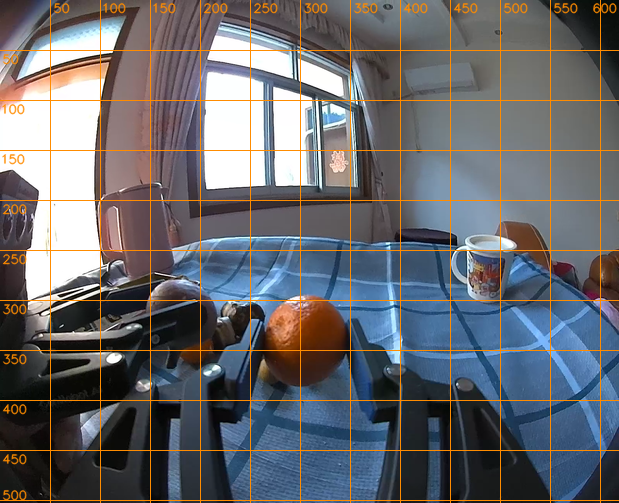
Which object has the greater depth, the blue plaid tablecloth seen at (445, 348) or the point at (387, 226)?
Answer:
The point at (387, 226) is farther.
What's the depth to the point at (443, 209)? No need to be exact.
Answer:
2123 mm or so.
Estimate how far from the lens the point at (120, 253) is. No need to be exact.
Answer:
Looks like 459 mm.
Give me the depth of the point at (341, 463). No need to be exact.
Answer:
It's 111 mm away.
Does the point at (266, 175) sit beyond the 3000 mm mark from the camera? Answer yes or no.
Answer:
No
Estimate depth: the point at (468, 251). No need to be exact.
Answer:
It's roughly 319 mm from the lens.
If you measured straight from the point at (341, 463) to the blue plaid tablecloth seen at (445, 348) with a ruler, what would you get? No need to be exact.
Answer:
The distance is about 173 mm.
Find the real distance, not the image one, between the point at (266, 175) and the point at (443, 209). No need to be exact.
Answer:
I get 1818 mm.
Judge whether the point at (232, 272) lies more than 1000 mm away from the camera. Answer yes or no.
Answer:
No
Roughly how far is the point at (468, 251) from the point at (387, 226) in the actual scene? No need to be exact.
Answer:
Approximately 2249 mm.
